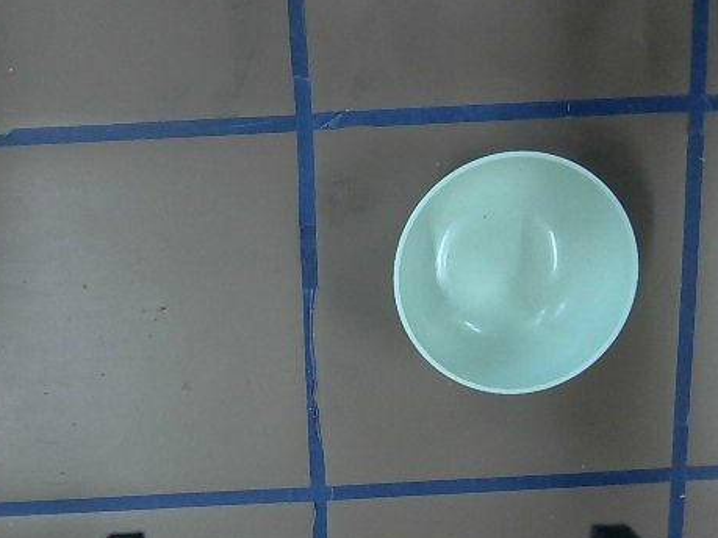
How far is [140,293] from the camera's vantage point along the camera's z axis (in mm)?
445

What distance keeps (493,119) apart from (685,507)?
0.955ft

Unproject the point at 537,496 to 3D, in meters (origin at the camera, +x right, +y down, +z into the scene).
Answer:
(0.118, 0.152, 0.487)

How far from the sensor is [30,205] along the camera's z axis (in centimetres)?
43.1

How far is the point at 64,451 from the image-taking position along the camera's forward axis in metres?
0.459

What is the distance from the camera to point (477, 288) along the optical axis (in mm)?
457

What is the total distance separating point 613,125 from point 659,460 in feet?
0.728

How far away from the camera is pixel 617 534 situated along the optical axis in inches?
5.55

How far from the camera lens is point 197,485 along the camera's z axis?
18.47 inches

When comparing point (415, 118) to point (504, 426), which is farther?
point (504, 426)

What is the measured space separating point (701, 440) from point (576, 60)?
0.261 metres

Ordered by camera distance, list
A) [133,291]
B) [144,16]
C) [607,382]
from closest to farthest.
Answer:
[144,16]
[133,291]
[607,382]

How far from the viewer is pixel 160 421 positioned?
1.509 feet

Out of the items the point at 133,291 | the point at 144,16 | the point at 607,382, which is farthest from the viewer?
the point at 607,382

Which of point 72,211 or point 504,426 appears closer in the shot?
point 72,211

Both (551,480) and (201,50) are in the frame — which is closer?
(201,50)

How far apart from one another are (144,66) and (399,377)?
248 millimetres

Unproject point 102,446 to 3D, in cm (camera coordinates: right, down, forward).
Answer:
(-16.7, 11.6, 46.0)

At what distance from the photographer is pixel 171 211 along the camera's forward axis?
43.8 centimetres

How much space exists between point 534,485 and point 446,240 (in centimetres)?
17.7

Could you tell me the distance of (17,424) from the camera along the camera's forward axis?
45.3 cm

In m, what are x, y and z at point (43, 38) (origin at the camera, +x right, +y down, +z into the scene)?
(-0.185, -0.136, 0.415)

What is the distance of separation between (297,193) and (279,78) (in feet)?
0.225
